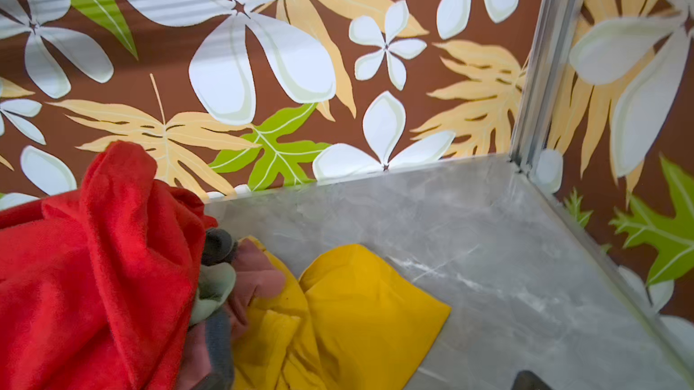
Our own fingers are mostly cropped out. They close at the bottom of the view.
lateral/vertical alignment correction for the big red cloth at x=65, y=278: 0.128 m left and 0.006 m up
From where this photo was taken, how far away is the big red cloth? 0.130 m
